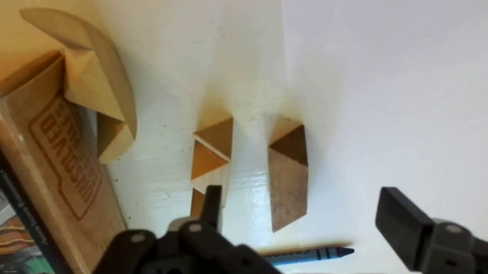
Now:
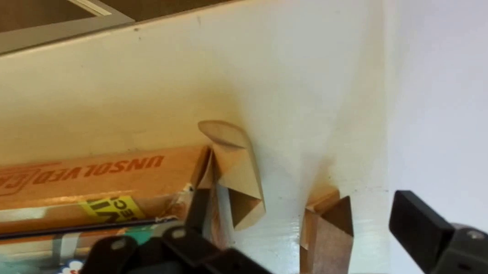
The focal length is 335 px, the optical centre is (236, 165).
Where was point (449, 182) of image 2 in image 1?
[358, 110]
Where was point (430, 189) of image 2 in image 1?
[337, 119]
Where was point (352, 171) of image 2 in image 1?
[246, 93]
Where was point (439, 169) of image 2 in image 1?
[346, 94]
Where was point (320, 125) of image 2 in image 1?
[202, 29]
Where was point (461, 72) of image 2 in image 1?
out of view
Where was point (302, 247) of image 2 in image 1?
[193, 185]
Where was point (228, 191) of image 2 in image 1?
[96, 114]
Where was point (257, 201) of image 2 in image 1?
[121, 124]
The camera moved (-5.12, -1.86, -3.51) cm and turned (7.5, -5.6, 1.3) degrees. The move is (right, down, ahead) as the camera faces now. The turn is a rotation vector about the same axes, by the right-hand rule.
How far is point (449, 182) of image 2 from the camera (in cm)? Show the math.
Same point in image 1: (358, 110)
Lens distortion: small
Without the rotation = (358, 110) rotated by (-7.5, 5.6, -1.3) degrees = (394, 150)
Disparity in x = 394 - 449 = -55 px
Pixels from centre = 394 - 236 = 158 px
Depth = (focal length * move right - pixels from centre * move ahead) / disparity = (335 * (-5.12) - 158 * (-3.51)) / (-55) = (-1715.2 - (-554.58)) / (-55) = -1160.62 / (-55) = 21.1 cm
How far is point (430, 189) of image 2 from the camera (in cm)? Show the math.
Same point in image 1: (337, 119)
Lens distortion: small
Without the rotation = (337, 119) rotated by (-7.5, 5.6, -1.3) degrees = (372, 160)
Disparity in x = 372 - 430 = -58 px
Pixels from centre = 372 - 236 = 136 px
Depth = (focal length * move right - pixels from centre * move ahead) / disparity = (335 * (-5.12) - 136 * (-3.51)) / (-58) = (-1715.2 - (-477.36)) / (-58) = -1237.84 / (-58) = 21.3 cm
